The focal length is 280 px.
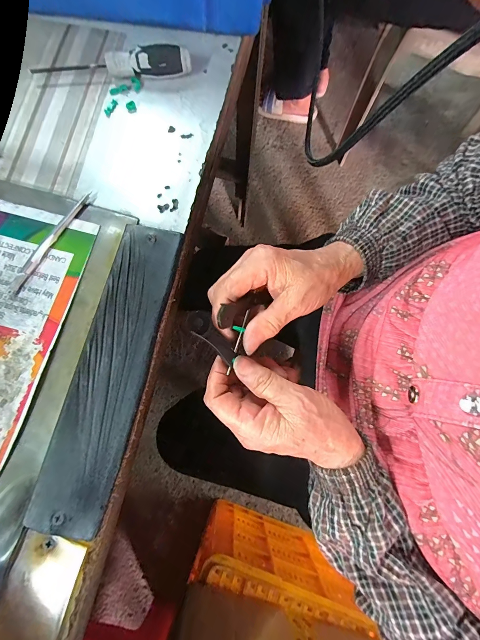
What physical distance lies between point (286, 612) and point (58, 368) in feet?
2.007

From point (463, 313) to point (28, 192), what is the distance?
357mm

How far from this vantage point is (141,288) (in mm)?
223

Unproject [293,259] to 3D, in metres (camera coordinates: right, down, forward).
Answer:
(0.042, -0.047, 0.222)

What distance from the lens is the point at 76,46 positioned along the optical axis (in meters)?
0.295

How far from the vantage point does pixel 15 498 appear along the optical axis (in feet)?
0.641

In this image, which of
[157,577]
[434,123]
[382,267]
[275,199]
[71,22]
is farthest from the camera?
[434,123]

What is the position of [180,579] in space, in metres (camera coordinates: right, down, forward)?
(-0.160, 0.701, 0.764)

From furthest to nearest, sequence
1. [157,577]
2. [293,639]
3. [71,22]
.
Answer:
[157,577] > [293,639] > [71,22]

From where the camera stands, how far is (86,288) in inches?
9.06

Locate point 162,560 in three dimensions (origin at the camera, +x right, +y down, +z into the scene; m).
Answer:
(-0.211, 0.658, 0.772)

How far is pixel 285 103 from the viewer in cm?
104.5

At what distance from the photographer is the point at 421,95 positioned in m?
1.082

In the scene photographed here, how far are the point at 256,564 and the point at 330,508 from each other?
498mm

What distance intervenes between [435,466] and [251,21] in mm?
421

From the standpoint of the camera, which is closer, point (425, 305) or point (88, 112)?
point (425, 305)

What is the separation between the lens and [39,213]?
24.4cm

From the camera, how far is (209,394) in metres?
0.217

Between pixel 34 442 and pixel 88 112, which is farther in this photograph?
pixel 88 112

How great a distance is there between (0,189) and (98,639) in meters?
0.862

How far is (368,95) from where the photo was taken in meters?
0.878

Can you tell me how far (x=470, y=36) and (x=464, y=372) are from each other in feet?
0.560

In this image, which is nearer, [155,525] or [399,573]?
[399,573]
